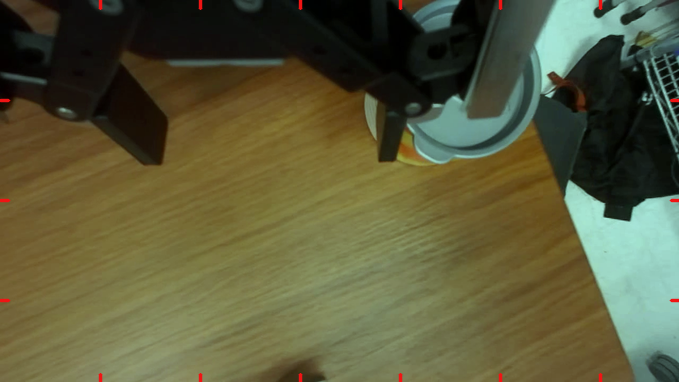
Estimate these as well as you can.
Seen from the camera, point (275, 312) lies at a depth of 0.202 m.
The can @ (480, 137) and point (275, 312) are 0.132 m apart.
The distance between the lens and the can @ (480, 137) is 0.166 m.
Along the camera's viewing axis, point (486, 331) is 0.219 m out.
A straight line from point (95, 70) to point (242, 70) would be 0.114 m long.
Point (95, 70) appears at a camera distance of 0.091 m.
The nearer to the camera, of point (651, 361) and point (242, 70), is point (242, 70).
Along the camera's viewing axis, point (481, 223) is 0.218 m out.
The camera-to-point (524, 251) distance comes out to 0.222 m.
